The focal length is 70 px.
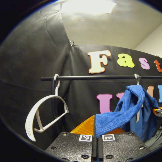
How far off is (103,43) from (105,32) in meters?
0.437

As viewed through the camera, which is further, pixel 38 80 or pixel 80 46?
pixel 80 46

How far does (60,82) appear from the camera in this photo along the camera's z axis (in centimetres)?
54.1

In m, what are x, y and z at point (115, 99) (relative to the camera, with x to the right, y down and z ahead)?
(0.323, 0.199, 0.604)

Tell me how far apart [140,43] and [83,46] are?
2.079 m

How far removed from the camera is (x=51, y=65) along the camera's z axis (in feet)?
1.432

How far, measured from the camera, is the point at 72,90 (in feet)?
2.203

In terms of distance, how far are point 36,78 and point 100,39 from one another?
6.684 ft

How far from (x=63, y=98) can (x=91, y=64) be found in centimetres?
47.5

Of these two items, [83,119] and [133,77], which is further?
[83,119]

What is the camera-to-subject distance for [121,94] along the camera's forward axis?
60.0 centimetres

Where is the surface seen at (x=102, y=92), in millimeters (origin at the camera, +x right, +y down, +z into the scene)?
(201, 125, 644)

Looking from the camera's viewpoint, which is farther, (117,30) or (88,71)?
(117,30)

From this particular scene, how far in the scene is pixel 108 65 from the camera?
2.349 feet

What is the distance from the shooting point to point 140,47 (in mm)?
1448

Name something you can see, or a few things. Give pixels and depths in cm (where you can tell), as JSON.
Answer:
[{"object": "blue corduroy garment", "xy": [131, 108]}, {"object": "black rail", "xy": [100, 78], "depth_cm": 26.2}, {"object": "empty white hanger", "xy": [43, 114]}]

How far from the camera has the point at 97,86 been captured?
669 mm

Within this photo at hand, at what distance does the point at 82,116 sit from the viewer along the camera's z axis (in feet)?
1.956
